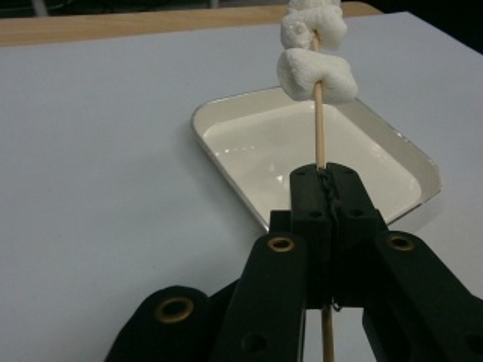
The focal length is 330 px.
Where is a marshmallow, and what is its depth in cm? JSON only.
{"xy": [319, 18], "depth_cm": 12.7}
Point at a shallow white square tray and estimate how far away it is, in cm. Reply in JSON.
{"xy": [252, 127], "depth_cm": 26.5}
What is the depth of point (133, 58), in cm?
30.2
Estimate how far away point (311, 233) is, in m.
0.08
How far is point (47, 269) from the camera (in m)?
0.16
